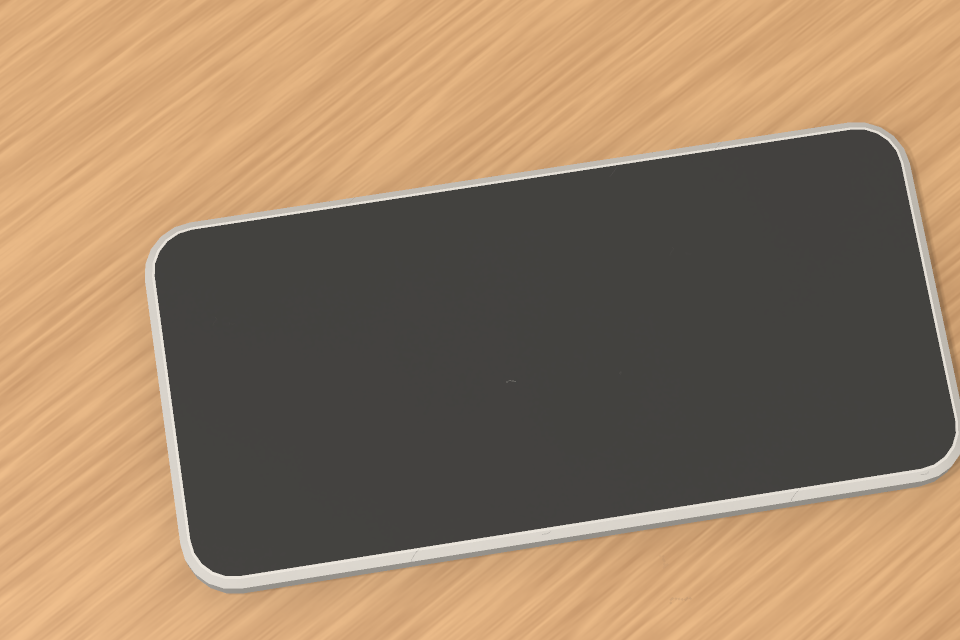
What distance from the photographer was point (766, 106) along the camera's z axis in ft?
1.756

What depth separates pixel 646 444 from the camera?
509mm

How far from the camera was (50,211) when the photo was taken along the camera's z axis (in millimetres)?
529

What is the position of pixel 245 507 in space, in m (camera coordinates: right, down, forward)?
(-0.042, 0.034, 0.506)

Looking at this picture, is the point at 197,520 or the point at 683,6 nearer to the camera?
the point at 197,520

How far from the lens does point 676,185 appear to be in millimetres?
522

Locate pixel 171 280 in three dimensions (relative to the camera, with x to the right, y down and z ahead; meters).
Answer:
(-0.057, -0.007, 0.517)

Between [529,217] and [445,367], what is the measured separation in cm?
3.3

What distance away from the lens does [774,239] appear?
51.9 centimetres

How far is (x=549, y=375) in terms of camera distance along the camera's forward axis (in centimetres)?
51.2

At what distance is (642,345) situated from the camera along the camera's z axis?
0.514 meters

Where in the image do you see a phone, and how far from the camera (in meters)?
(549, 357), 0.513 meters

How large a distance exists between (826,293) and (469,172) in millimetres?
71

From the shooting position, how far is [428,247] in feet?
1.702

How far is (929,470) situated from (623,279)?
0.066 meters

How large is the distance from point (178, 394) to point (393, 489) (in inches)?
1.70
